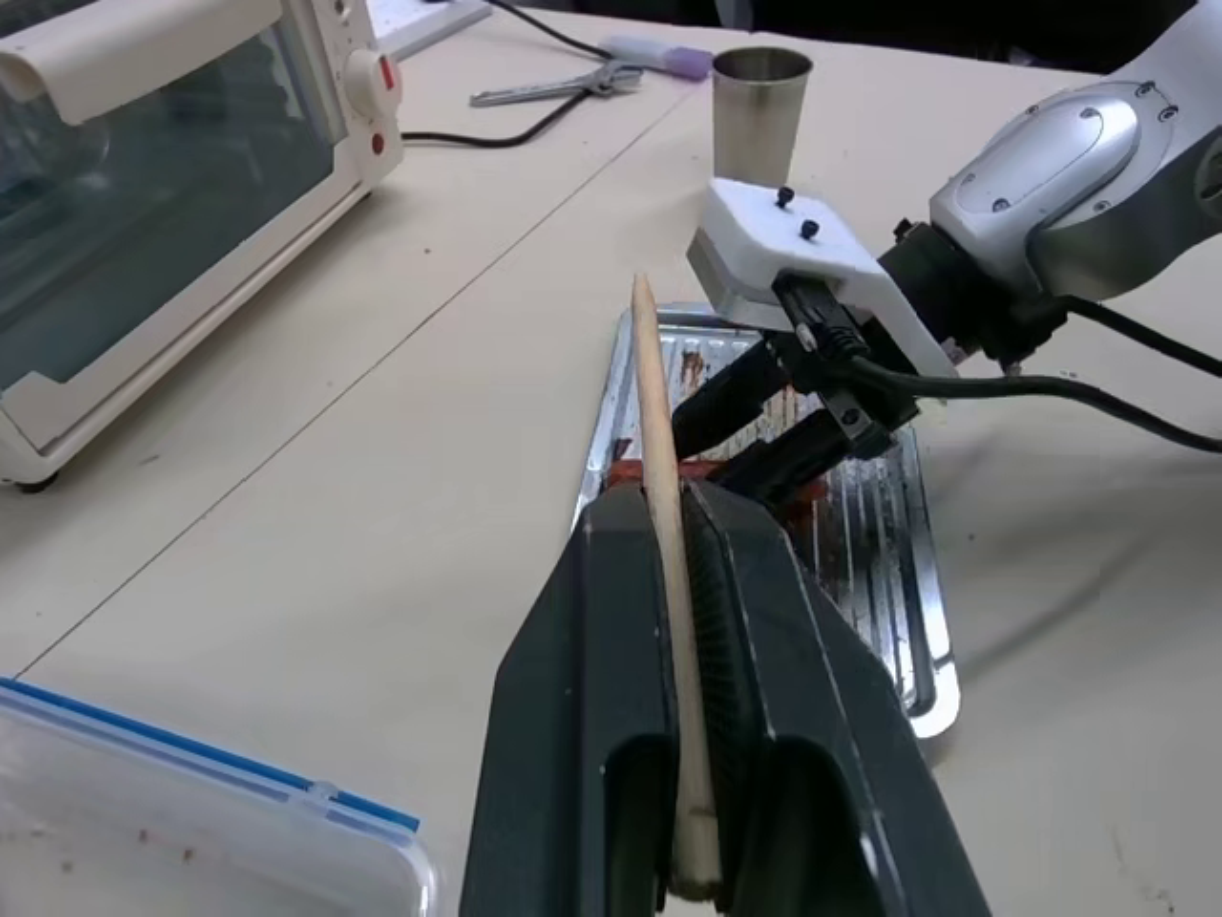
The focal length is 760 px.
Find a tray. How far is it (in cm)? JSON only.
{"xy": [871, 543], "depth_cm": 28.9}
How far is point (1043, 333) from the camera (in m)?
0.260
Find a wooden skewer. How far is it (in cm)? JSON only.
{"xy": [694, 860], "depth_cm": 6.6}
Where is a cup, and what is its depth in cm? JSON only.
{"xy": [757, 81], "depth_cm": 45.8}
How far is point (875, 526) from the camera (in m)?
0.295
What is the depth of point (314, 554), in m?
0.308
